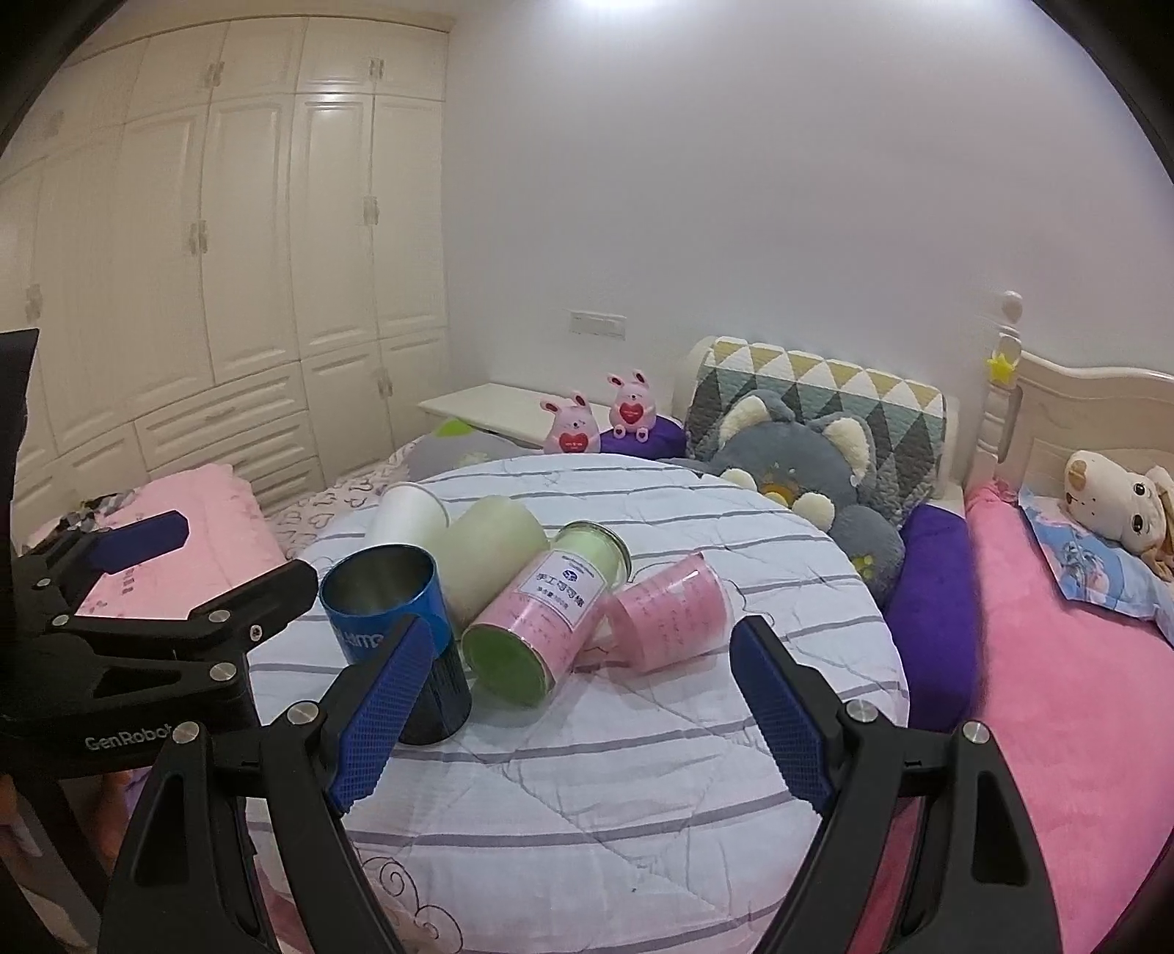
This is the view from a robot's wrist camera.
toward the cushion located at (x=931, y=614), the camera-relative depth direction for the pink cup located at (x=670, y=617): farther
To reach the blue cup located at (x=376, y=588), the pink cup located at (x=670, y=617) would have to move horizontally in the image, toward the left.
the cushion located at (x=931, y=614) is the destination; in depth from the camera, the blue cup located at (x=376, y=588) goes farther
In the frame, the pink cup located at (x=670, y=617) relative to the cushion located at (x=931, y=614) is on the left.
